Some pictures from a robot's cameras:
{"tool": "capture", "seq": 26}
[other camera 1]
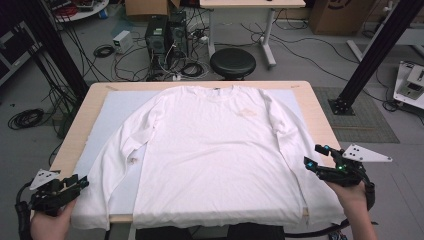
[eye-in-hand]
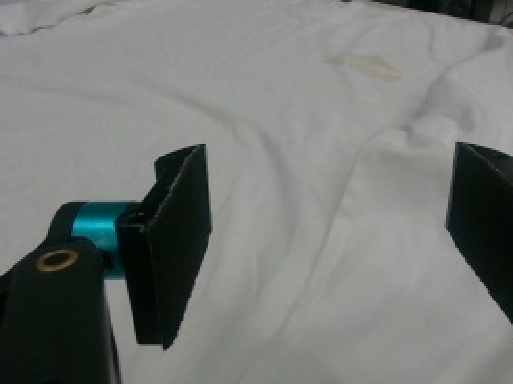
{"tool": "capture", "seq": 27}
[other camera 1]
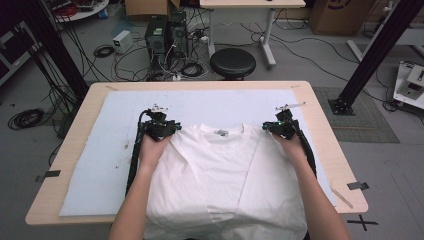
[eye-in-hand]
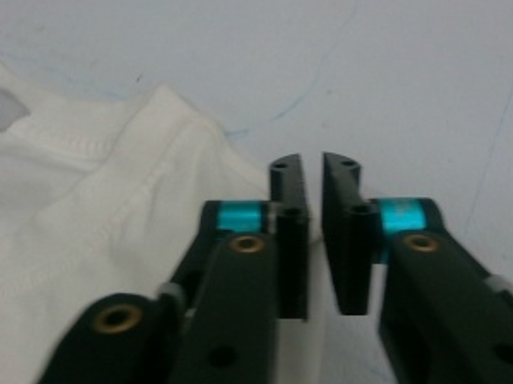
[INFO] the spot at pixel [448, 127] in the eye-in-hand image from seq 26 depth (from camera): 9.9 in
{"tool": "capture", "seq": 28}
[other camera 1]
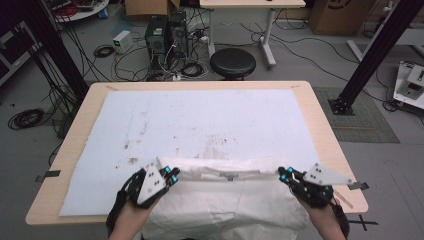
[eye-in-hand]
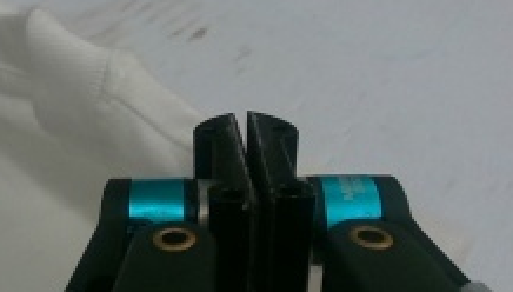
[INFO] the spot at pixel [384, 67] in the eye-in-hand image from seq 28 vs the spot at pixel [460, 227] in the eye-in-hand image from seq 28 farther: the spot at pixel [384, 67] in the eye-in-hand image from seq 28
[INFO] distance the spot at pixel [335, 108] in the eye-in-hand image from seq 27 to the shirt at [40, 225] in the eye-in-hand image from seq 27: 4.7 in
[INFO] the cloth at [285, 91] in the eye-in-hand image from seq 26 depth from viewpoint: 13.6 in
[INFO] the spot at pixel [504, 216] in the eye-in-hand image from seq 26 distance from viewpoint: 3.2 in
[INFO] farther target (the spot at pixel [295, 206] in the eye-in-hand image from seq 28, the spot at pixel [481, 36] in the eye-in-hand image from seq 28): the spot at pixel [481, 36] in the eye-in-hand image from seq 28
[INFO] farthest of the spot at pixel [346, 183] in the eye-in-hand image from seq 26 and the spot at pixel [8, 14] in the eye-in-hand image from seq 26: the spot at pixel [8, 14] in the eye-in-hand image from seq 26
